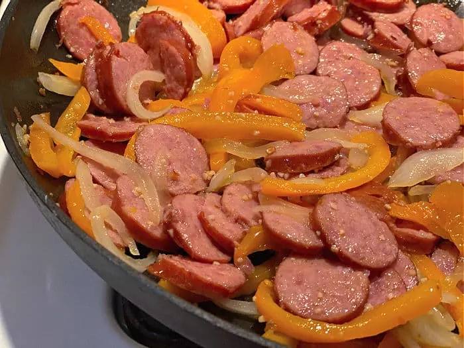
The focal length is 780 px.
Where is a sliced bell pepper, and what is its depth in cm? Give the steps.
Position in the image: (355, 326)
Opposite edges: (266, 321), (439, 302)
Size in the image = √((439 − 266)² + (321 − 302)²) = 174 px
True size ≈ 6.7 cm
Distance from the camera = focal length × true size / size in the image = 780 × 6.7 / 174 = 30.0 cm
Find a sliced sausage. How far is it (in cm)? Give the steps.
Position in the image: (199, 276)
Opposite edges: (150, 266), (242, 285)
Size in the image = √((242 − 150)² + (285 − 266)²) = 94 px
True size ≈ 3.9 cm
Distance from the camera = focal length × true size / size in the image = 780 × 3.9 / 94 = 32.4 cm
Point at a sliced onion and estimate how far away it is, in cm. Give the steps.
Position in the image: (111, 164)
Opposite edges: (35, 115), (158, 201)
Size in the image = √((158 − 35)² + (201 − 115)²) = 150 px
True size ≈ 6.9 cm
Distance from the camera = focal length × true size / size in the image = 780 × 6.9 / 150 = 35.9 cm
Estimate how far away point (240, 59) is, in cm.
42.2
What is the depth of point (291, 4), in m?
0.459
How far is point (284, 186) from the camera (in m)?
0.341
